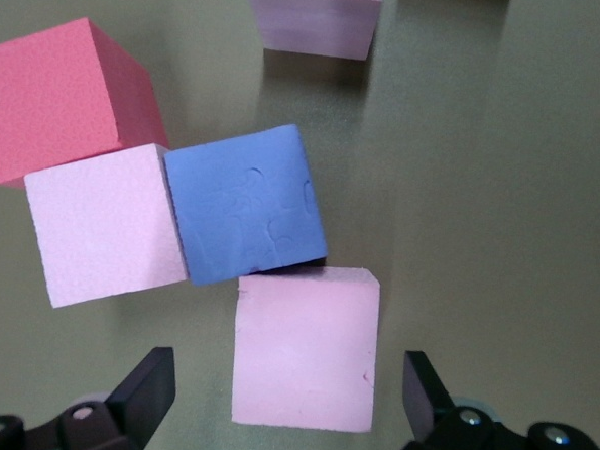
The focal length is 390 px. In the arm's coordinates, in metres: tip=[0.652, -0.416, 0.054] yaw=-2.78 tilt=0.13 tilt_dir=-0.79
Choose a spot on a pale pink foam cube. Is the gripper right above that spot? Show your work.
Pale pink foam cube: pixel (307, 348)
Spot straight below the gripper: (290, 370)
Error right in the picture ≈ 0.007 m
Error up in the picture ≈ 0.009 m
Picture right, in the arm's axes = (cos(yaw), sin(yaw)) = (cos(-2.78), sin(-2.78)) = (-0.935, -0.354)
Picture up, in the arm's axes = (-sin(yaw), cos(yaw)) = (0.354, -0.935)
Move = error right × picture right + error up × picture up = 0.007 × (-0.935, -0.354) + 0.009 × (0.354, -0.935) = (-0.003, -0.011) m
Target = tip + move = (0.652, -0.416) + (-0.003, -0.011) = (0.649, -0.427) m
Length of the move = √((-0.003)² + (-0.011)²) = 0.011 m
Lined up (within 0.02 m)? 0.011 < 0.02, so yes
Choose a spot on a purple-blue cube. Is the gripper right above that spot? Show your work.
Purple-blue cube: pixel (246, 218)
Spot straight below the gripper: (290, 370)
Error right in the picture ≈ -0.018 m
Error up in the picture ≈ 0.065 m
Picture right, in the arm's axes = (cos(yaw), sin(yaw)) = (cos(-2.78), sin(-2.78)) = (-0.935, -0.354)
Picture up, in the arm's axes = (-sin(yaw), cos(yaw)) = (0.354, -0.935)
Move = error right × picture right + error up × picture up = -0.018 × (-0.935, -0.354) + 0.065 × (0.354, -0.935) = (0.040, -0.054) m
Target = tip + move = (0.652, -0.416) + (0.040, -0.054) = (0.692, -0.470) m
Length of the move = √(0.040² + (-0.054)²) = 0.067 m
Lined up (within 0.02 m)? 0.067 ≥ 0.02, so no
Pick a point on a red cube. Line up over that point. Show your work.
Red cube: pixel (65, 98)
Spot straight below the gripper: (290, 370)
Error right in the picture ≈ -0.098 m
Error up in the picture ≈ 0.119 m
Picture right, in the arm's axes = (cos(yaw), sin(yaw)) = (cos(-2.78), sin(-2.78)) = (-0.935, -0.354)
Picture up, in the arm's axes = (-sin(yaw), cos(yaw)) = (0.354, -0.935)
Move = error right × picture right + error up × picture up = -0.098 × (-0.935, -0.354) + 0.119 × (0.354, -0.935) = (0.134, -0.077) m
Target = tip + move = (0.652, -0.416) + (0.134, -0.077) = (0.786, -0.493) m
Length of the move = √(0.134² + (-0.077)²) = 0.155 m
Lined up before the move (within 0.02 m)? 0.155 ≥ 0.02, so no
